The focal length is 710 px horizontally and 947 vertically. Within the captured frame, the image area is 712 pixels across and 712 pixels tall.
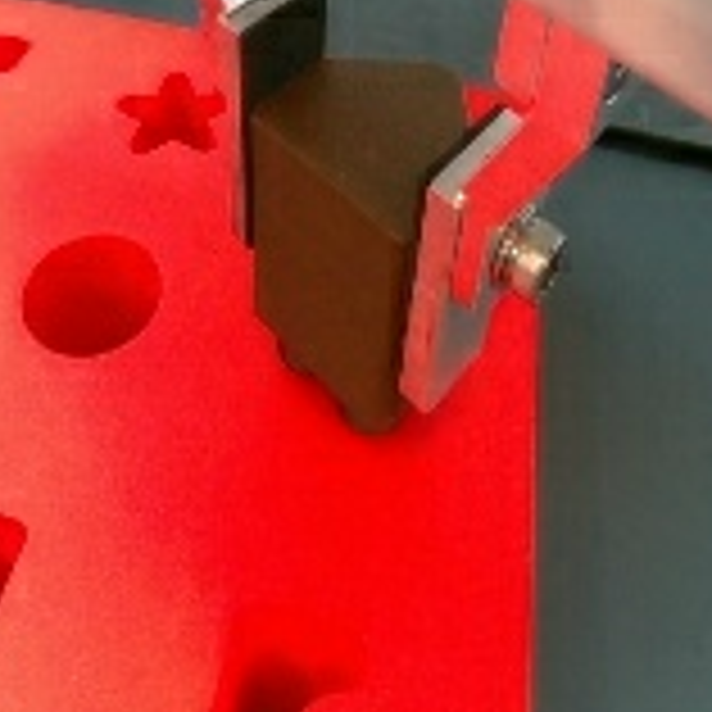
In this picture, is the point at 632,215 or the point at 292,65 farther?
the point at 632,215

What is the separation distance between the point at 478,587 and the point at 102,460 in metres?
0.08

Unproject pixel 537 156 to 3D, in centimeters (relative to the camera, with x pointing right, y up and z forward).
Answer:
(2.5, 2.1, 10.2)

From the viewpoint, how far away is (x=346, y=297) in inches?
5.13

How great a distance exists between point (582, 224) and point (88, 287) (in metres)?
0.20

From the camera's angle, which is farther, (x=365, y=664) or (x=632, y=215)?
(x=632, y=215)

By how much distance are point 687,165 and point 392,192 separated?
0.25 metres

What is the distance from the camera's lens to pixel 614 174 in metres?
0.32

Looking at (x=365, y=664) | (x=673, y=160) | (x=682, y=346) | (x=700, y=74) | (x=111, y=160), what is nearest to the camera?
(x=700, y=74)

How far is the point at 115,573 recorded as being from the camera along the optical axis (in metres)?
0.14

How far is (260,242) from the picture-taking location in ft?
0.47

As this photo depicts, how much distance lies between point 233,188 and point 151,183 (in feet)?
0.23

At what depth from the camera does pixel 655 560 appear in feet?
0.69

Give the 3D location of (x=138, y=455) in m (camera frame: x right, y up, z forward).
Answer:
(-0.048, -0.016, 0.152)

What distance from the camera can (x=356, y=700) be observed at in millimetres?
127

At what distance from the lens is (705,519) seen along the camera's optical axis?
219 millimetres

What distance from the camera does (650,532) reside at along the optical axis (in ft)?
0.70

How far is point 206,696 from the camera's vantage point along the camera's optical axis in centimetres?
12.4

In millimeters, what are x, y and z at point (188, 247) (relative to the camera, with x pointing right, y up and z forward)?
(-45, 22, 190)

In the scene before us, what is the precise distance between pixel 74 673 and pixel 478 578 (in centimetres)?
7.9

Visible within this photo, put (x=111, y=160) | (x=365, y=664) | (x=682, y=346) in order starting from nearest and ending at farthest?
(x=365, y=664), (x=111, y=160), (x=682, y=346)

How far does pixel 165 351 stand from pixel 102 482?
0.03 meters

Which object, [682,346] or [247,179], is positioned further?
[682,346]
